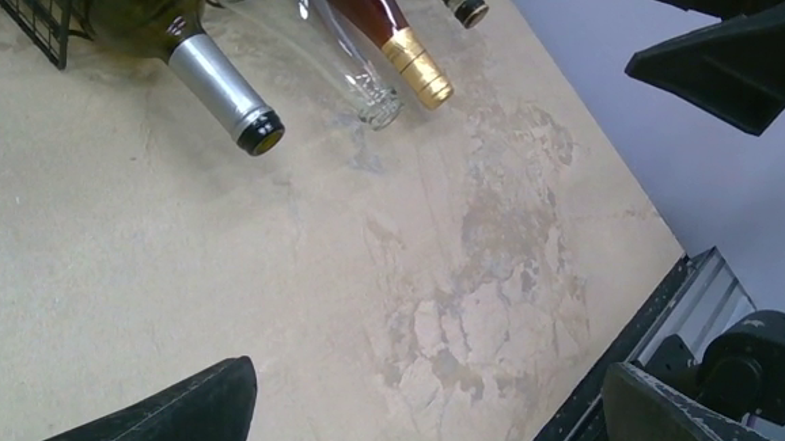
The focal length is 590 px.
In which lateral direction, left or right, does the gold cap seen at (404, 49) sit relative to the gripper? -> left
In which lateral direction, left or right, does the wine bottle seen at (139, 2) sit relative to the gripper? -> left
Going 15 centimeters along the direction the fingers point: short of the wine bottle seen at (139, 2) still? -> Yes
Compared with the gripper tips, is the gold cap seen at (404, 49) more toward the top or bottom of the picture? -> Top
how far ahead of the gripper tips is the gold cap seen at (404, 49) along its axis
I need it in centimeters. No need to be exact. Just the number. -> 37
